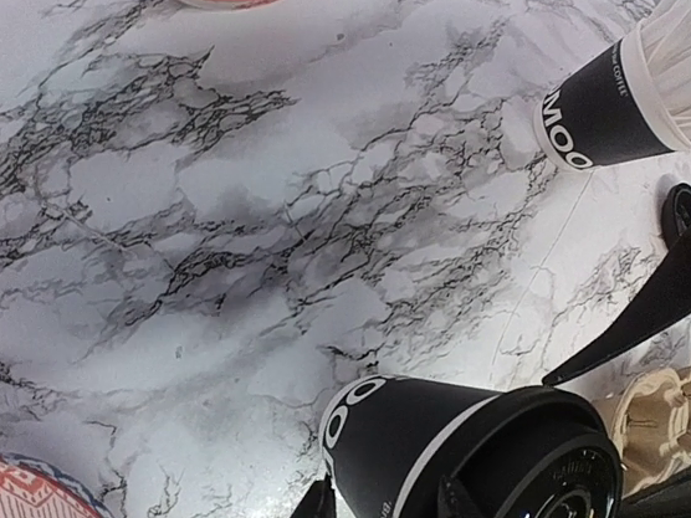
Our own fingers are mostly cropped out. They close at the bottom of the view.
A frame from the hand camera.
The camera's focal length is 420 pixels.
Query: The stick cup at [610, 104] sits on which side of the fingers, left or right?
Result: right
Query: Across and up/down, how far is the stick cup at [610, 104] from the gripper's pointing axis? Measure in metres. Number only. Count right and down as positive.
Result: 0.134, -0.095
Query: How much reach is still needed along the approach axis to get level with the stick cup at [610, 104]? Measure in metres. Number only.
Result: 0.172
